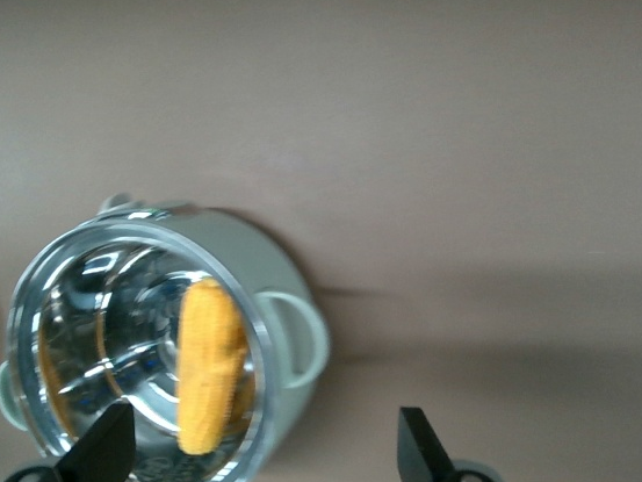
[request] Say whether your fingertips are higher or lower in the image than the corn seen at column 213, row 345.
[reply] Lower.
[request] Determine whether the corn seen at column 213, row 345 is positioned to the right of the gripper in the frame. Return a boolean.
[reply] False
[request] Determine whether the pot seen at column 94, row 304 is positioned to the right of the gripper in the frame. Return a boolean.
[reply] False
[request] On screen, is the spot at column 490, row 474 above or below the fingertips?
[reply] Below.
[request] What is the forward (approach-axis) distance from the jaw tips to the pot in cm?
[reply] 22.9 cm.
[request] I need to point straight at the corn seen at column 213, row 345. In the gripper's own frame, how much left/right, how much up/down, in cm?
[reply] 5.2 cm left; 2.8 cm down.
